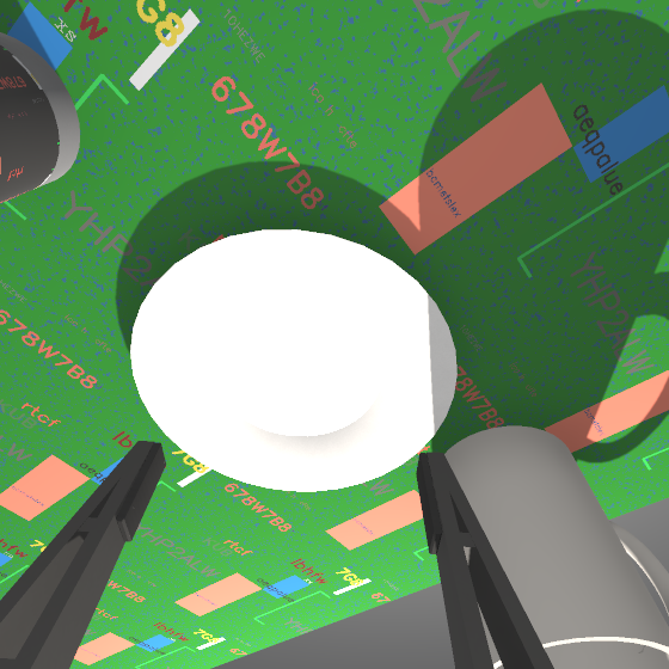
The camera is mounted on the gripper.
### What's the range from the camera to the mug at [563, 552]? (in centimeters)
The scene depth at the mug at [563, 552] is 19 cm.

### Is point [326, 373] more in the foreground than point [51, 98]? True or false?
False.

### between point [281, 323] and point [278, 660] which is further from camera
For point [281, 323] versus point [278, 660], the deeper object is point [278, 660].

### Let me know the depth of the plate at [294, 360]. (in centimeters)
The depth of the plate at [294, 360] is 23 cm.

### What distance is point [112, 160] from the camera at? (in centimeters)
The z-distance from the camera to point [112, 160] is 18 cm.

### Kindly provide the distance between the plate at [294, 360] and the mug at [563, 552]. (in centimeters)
A straight line from the plate at [294, 360] to the mug at [563, 552] would be 15 cm long.

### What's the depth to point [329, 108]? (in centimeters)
The z-distance from the camera to point [329, 108] is 17 cm.

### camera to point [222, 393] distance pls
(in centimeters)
The depth of point [222, 393] is 24 cm.

